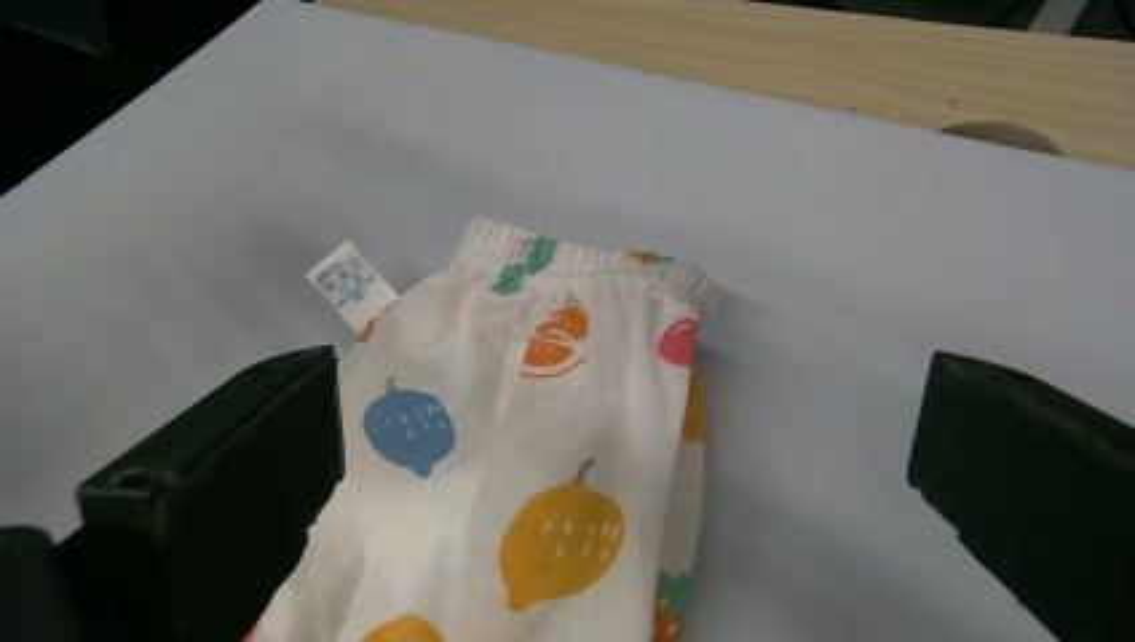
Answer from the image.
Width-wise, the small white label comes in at 0.026 m.
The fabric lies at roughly 0.151 m from the camera.
